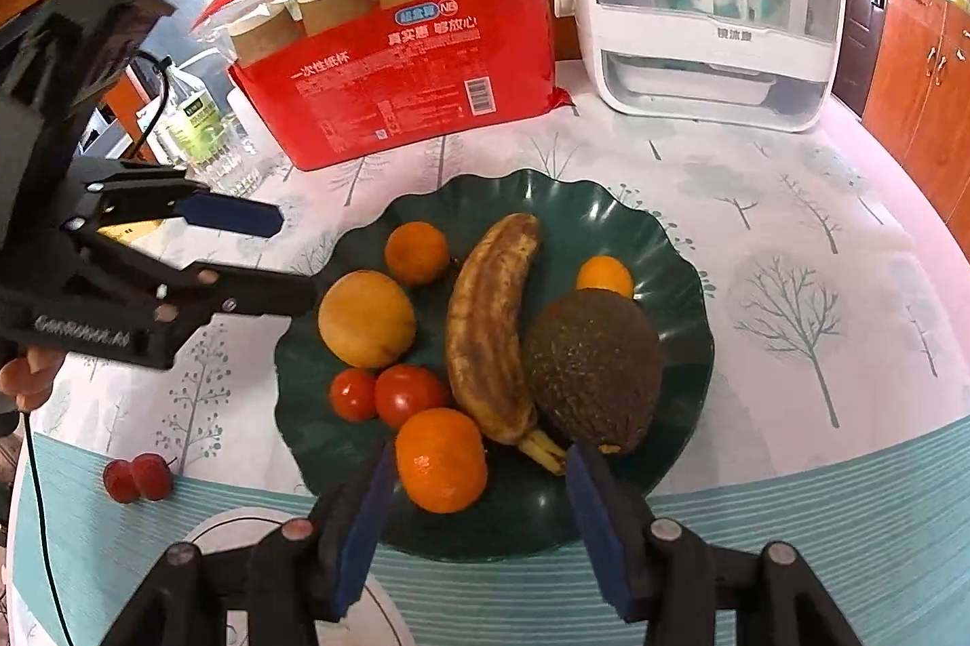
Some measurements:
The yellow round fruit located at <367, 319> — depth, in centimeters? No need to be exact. 20
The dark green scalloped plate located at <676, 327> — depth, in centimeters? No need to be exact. 19
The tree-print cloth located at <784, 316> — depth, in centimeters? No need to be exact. 20
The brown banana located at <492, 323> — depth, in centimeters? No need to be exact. 19
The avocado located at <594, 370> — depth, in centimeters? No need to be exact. 16
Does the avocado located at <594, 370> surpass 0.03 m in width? Yes
